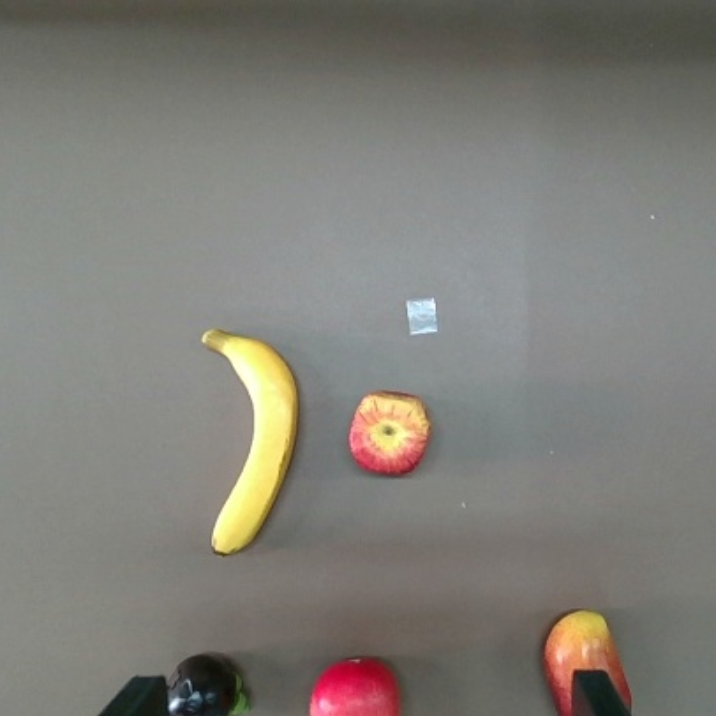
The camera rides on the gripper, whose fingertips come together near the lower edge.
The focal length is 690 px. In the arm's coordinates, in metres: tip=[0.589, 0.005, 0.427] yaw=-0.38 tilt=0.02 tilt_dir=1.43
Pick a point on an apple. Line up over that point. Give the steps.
Apple: pixel (388, 434)
Spot straight below the gripper: (410, 469)
Gap right in the picture ≈ -0.015 m
Gap up in the picture ≈ 0.035 m
Picture right, in the arm's axes = (cos(yaw), sin(yaw)) = (cos(-0.38), sin(-0.38)) = (0.929, -0.371)
Picture up, in the arm's axes = (-sin(yaw), cos(yaw)) = (0.371, 0.929)
Move = gap right × picture right + gap up × picture up = -0.015 × (0.929, -0.371) + 0.035 × (0.371, 0.929) = (-0.001, 0.038) m
New position = tip + move = (0.589, 0.005) + (-0.001, 0.038) = (0.588, 0.043) m
Length of the move = √((-0.001)² + 0.038²) = 0.038 m
Lined up to begin with (within 0.02 m)? 0.038 ≥ 0.02, so no
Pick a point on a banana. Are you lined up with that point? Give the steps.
Banana: pixel (260, 443)
Spot straight below the gripper: (410, 469)
Gap right in the picture ≈ -0.123 m
Gap up in the picture ≈ 0.028 m
Picture right, in the arm's axes = (cos(yaw), sin(yaw)) = (cos(-0.38), sin(-0.38)) = (0.929, -0.371)
Picture up, in the arm's axes = (-sin(yaw), cos(yaw)) = (0.371, 0.929)
Move = gap right × picture right + gap up × picture up = -0.123 × (0.929, -0.371) + 0.028 × (0.371, 0.929) = (-0.104, 0.072) m
New position = tip + move = (0.589, 0.005) + (-0.104, 0.072) = (0.485, 0.077) m
Length of the move = √((-0.104)² + 0.072²) = 0.126 m
Lined up (within 0.02 m)? 0.126 ≥ 0.02, so no
